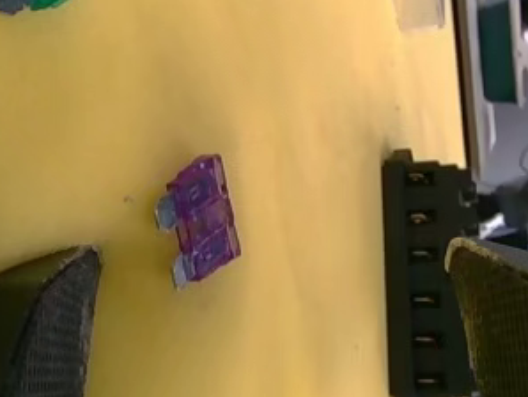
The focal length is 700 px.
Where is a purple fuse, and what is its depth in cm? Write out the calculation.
Location: (197, 210)
Edge pixels: (184, 169), (208, 276)
Size in the image = √((208 - 184)² + (276 - 169)²) = 110 px
Actual size ≈ 1.8 cm
Depth = focal length · actual size / size in the image = 700 · 1.8 / 110 = 11.5 cm
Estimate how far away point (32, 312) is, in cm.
6.4
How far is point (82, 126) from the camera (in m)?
0.090
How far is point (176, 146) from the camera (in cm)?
11.2
